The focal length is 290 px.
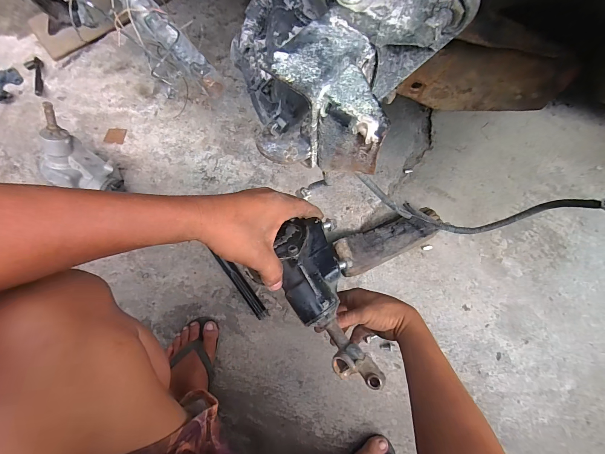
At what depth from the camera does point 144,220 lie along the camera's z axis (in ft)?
0.782

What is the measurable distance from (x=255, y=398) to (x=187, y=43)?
685 millimetres

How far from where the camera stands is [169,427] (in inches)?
13.02

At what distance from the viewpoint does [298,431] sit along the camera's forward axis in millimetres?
586

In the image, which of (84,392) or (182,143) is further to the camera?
(182,143)

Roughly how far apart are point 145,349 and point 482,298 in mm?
699

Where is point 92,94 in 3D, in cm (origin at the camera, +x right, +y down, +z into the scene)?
(-61.9, -39.0, 85.2)

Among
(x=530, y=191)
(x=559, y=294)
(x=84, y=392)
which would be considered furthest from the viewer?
(x=530, y=191)

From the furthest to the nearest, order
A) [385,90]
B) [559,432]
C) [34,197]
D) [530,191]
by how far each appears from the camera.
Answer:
[530,191] > [559,432] > [385,90] > [34,197]

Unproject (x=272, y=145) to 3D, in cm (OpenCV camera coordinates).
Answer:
(-3.2, -8.6, 30.6)

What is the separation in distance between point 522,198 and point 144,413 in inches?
36.75

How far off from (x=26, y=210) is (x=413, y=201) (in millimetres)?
759

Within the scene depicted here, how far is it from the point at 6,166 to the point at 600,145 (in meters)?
1.686

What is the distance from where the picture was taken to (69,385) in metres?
0.241

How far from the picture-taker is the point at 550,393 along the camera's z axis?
62.3 centimetres

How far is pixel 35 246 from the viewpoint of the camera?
202mm

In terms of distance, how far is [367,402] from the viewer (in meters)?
0.604

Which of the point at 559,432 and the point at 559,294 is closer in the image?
the point at 559,432

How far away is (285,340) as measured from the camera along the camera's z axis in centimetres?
64.6

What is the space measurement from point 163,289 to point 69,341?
46.7 centimetres

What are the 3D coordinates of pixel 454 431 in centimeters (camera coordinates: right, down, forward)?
(16.2, 21.8, 30.8)

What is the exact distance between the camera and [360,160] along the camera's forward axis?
0.927ft

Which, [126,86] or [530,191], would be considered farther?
[126,86]
